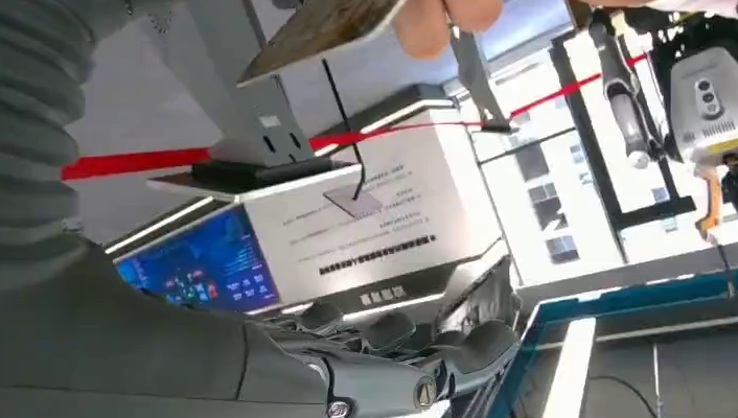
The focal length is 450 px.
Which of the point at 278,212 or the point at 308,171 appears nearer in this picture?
the point at 308,171

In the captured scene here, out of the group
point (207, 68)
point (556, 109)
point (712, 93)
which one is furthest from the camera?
point (556, 109)

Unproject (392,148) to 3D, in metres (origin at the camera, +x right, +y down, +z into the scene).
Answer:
(0.296, -0.745, 5.689)

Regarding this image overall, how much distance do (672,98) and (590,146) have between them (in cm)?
420.1

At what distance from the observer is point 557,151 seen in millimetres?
5797

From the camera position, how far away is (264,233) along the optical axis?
6620mm

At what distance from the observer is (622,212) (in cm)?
555.3

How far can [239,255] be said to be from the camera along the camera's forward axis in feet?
21.966

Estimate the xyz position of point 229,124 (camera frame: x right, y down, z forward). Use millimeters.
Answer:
(-347, -209, 1144)

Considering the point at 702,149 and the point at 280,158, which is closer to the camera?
the point at 280,158

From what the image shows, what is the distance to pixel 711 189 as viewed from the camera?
1.575 metres

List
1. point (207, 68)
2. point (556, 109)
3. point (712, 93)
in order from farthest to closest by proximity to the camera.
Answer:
point (556, 109) > point (712, 93) > point (207, 68)

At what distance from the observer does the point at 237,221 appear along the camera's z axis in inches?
261.47

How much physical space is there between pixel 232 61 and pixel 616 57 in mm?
1464

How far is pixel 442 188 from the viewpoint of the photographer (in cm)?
544.7

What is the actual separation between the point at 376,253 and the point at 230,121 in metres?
4.844

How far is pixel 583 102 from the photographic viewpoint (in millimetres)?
5449

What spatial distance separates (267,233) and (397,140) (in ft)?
7.867

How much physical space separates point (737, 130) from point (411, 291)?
4474mm

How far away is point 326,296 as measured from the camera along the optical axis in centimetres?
629.4

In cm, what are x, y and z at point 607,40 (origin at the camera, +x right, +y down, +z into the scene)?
(94.6, -66.8, 178.6)

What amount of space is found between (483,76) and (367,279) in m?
3.316

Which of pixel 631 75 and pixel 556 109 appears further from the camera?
pixel 556 109
